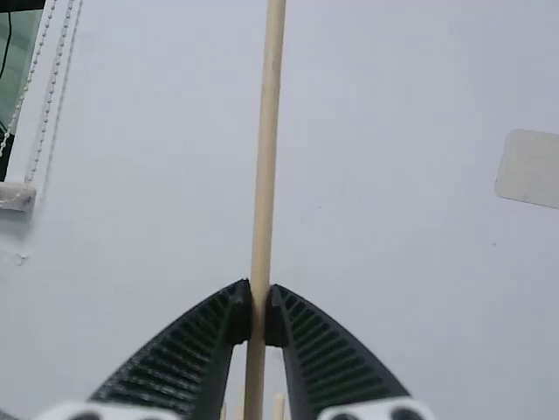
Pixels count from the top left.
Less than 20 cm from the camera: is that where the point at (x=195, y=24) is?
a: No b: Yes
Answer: a
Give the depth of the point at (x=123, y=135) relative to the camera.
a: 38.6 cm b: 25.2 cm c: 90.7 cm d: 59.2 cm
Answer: a
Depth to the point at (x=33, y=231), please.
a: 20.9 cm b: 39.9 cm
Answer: b
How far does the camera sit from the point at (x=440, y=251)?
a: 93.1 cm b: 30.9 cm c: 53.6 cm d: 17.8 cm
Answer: b
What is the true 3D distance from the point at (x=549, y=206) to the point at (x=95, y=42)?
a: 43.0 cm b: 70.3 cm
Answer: a
